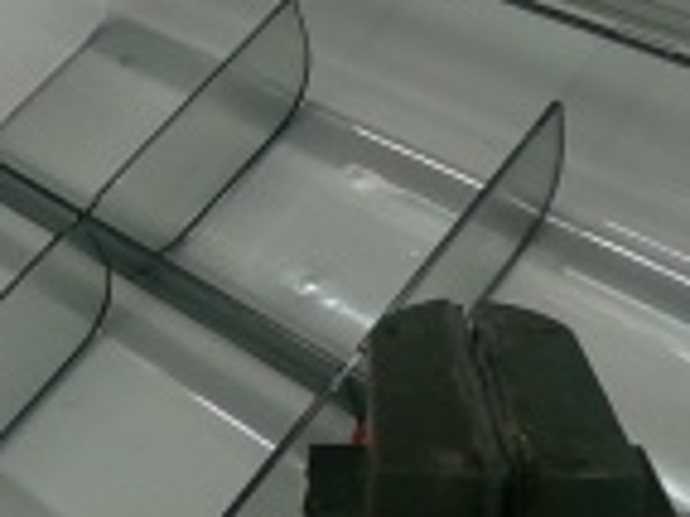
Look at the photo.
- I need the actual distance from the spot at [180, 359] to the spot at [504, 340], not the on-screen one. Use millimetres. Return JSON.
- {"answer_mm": 102}
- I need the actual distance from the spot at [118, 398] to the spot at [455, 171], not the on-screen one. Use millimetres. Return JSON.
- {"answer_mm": 76}
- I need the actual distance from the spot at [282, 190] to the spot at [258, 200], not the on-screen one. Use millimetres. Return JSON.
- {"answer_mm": 5}
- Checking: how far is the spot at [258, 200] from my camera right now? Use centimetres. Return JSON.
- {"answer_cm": 20.7}
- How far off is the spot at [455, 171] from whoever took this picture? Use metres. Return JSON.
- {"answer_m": 0.201}
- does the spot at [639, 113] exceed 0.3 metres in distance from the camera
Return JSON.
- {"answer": false}
